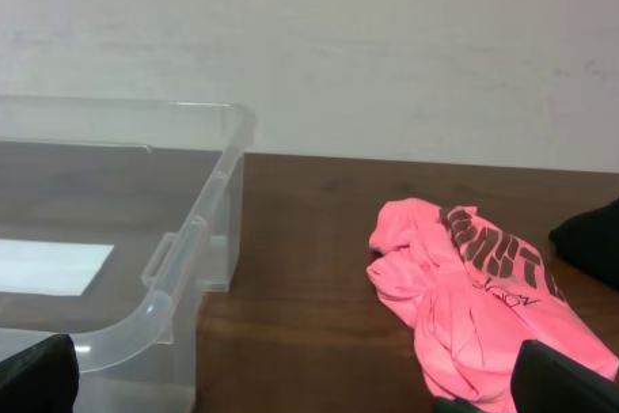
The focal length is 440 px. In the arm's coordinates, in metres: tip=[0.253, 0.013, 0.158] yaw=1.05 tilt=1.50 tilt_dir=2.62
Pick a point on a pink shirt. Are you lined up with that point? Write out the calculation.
Pink shirt: at (477, 290)
Where the gripper would land if lowered vertically: below the picture
Gap right in the picture: about 0.125 m
Gap up in the picture: about 0.184 m
Picture right, in the arm's axes = (cos(yaw), sin(yaw)) = (cos(1.05), sin(1.05)) = (0.498, 0.867)
Picture up, in the arm's axes = (-sin(yaw), cos(yaw)) = (-0.867, 0.498)
Move = gap right * picture right + gap up * picture up = 0.125 * (0.498, 0.867) + 0.184 * (-0.867, 0.498) = (-0.097, 0.200) m
Goal = tip + move = (0.253, 0.013) + (-0.097, 0.200) = (0.156, 0.213) m
Length of the move = sqrt((-0.097)^2 + 0.200^2) = 0.222 m
Lined up (within 0.02 m)? 0.222 >= 0.02, so no
